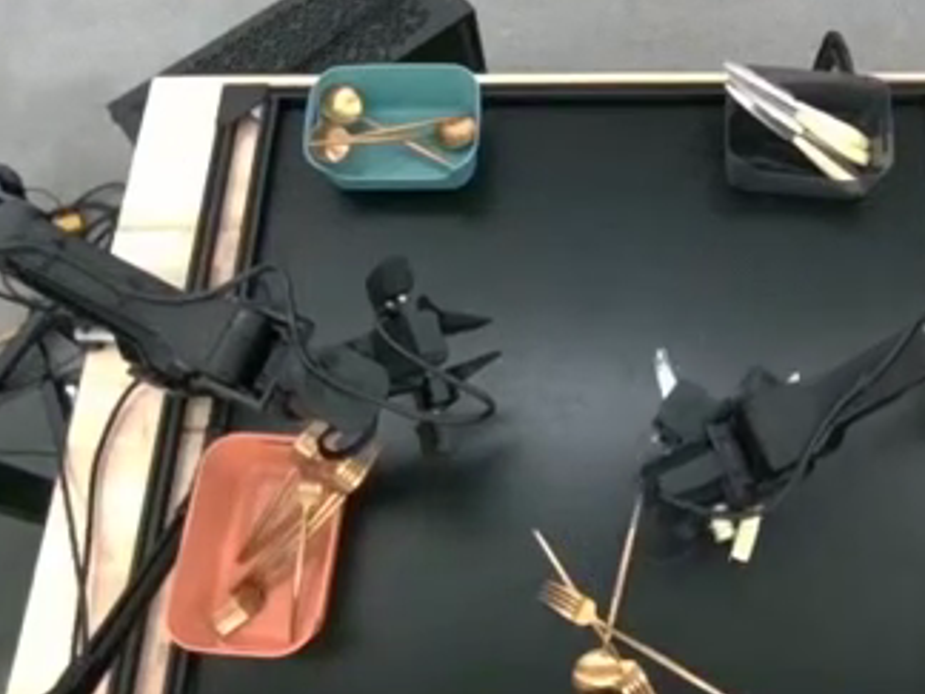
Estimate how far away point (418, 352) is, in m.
0.76
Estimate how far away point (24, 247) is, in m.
0.68
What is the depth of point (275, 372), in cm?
72.6
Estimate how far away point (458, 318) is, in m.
0.86
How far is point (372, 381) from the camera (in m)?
0.71
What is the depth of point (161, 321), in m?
0.71
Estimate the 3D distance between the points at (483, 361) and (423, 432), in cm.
8.9
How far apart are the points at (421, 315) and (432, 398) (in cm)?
9.0
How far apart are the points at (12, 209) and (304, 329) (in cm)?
23.1
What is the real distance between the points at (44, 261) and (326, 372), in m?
0.23
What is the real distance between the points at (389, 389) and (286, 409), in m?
0.09
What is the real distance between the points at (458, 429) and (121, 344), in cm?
36.0
